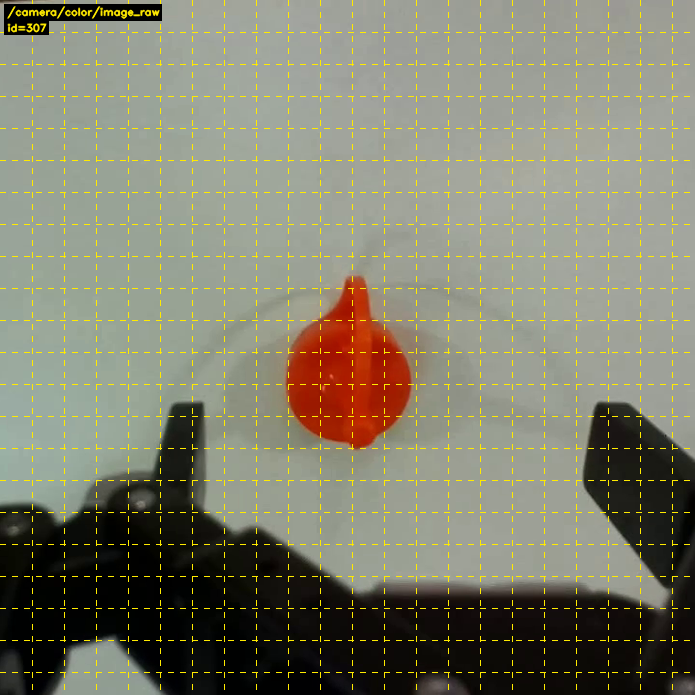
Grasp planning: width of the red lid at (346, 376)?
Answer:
42 mm
